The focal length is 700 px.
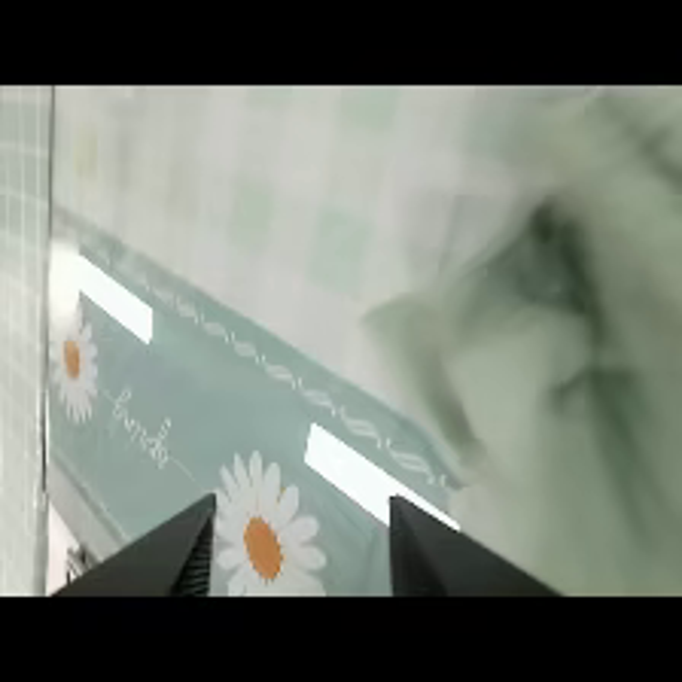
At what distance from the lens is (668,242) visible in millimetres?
214

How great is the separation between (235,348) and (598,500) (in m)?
0.24

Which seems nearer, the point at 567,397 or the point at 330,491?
the point at 567,397

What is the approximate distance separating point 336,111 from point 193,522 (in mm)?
229

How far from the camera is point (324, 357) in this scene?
0.36 meters

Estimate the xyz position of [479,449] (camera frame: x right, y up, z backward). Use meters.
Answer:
(0.075, -0.029, -0.285)

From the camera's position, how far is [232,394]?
43.9cm

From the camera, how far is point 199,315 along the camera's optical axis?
45.9 cm

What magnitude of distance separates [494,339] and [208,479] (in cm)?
26.9

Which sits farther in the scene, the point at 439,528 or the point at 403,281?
the point at 403,281

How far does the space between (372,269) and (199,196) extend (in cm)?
16.4

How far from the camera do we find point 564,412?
248 mm

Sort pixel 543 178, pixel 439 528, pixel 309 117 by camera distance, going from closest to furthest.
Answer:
1. pixel 439 528
2. pixel 543 178
3. pixel 309 117

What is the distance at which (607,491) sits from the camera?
0.790 ft

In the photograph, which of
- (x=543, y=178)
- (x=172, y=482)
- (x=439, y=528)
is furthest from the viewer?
(x=172, y=482)

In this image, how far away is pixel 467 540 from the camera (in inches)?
6.28

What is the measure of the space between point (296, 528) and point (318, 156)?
20.4 centimetres

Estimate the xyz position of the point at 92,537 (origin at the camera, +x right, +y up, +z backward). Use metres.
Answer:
(-0.200, -0.156, -0.686)

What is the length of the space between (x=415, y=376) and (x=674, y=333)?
0.11m

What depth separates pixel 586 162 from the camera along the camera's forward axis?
232 mm

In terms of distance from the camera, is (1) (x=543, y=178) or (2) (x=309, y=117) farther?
(2) (x=309, y=117)

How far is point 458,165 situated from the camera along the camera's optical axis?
275 millimetres

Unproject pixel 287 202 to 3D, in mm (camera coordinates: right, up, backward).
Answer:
(-4, 93, -367)
